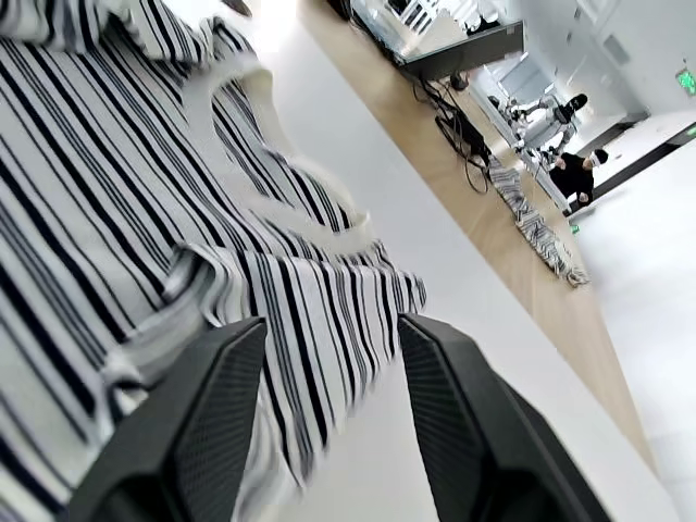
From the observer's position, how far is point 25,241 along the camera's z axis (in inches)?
3.94

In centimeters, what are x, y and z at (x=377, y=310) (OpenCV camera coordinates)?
(2.0, 1.5, 19.8)

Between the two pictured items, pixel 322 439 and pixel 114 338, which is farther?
pixel 322 439

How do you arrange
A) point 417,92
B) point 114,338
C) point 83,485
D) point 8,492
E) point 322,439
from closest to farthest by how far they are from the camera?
point 83,485, point 8,492, point 114,338, point 322,439, point 417,92

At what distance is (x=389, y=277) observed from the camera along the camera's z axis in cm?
22.6

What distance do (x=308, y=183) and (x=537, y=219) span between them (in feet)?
2.048

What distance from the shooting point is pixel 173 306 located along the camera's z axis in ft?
0.384

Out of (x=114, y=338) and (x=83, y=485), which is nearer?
(x=83, y=485)

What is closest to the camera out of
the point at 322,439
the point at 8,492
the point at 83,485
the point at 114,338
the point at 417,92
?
the point at 83,485

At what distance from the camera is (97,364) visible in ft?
0.318

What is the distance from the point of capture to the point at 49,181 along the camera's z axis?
11.6 centimetres

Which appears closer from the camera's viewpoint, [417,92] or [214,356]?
[214,356]

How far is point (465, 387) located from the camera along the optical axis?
0.207 feet

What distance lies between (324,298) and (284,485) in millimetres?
82

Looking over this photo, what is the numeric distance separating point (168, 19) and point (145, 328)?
0.202 m

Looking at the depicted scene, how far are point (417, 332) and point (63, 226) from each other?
12.0 cm

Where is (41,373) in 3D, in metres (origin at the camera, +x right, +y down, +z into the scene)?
(-0.082, 0.024, 0.089)

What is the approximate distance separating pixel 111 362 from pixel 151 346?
1.1cm

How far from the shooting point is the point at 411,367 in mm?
90

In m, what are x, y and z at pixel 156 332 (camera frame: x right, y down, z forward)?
(-0.062, 0.015, 0.109)

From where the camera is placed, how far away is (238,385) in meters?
0.079

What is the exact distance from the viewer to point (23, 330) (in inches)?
3.55
